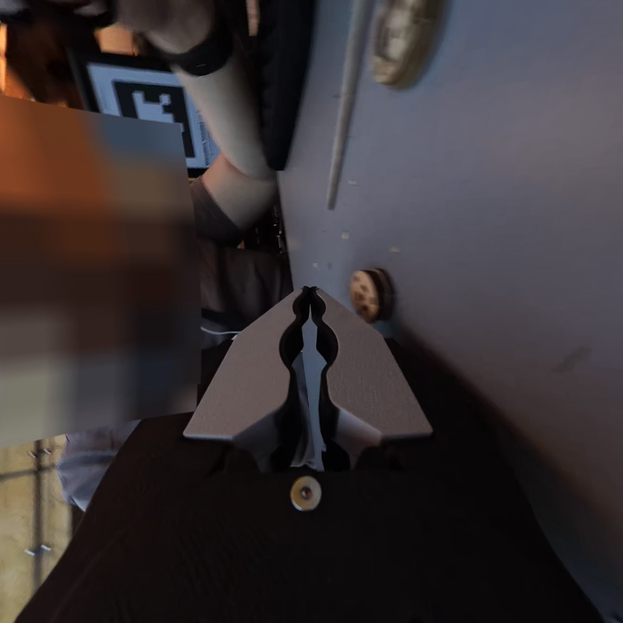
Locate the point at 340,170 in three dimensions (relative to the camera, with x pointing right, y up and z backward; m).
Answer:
(0.018, 0.088, -0.163)

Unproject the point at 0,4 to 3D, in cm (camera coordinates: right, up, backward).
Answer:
(-11.4, 11.3, -9.6)

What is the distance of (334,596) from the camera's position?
39 millimetres

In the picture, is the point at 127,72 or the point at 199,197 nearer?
the point at 199,197

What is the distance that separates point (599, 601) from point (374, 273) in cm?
11.0

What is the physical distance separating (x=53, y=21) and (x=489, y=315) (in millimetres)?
213

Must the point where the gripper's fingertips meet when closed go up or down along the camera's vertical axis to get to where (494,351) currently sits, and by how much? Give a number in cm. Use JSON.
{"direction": "down", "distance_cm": 2.5}

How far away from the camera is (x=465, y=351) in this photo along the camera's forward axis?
0.287 feet

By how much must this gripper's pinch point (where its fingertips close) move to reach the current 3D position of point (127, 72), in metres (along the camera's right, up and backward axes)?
(-0.410, 0.520, -0.431)

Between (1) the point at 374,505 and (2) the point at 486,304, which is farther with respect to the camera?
(2) the point at 486,304

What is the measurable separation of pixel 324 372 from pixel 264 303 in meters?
0.31

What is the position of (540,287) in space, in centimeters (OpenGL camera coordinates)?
(5.6, 0.6, -6.4)

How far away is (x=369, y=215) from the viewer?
0.451 ft

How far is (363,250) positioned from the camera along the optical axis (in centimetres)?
14.8

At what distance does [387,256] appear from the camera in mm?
125

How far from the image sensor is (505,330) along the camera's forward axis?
74 mm

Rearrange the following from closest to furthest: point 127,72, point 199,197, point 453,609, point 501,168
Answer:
point 453,609 < point 501,168 < point 199,197 < point 127,72

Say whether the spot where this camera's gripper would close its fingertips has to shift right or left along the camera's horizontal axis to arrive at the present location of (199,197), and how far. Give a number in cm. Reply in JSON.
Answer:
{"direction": "left", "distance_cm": 16.0}

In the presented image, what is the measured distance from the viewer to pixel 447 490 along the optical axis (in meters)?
0.05

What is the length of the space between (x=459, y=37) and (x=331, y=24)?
4.63 inches

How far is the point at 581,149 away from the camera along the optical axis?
0.05m

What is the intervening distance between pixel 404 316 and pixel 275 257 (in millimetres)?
341

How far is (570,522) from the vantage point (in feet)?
0.21

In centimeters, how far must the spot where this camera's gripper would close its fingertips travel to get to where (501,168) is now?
10.2

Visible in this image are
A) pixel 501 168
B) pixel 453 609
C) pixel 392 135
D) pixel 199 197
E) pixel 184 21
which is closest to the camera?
pixel 453 609

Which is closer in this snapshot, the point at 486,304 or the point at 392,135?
the point at 486,304

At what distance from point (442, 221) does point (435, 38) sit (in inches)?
2.24
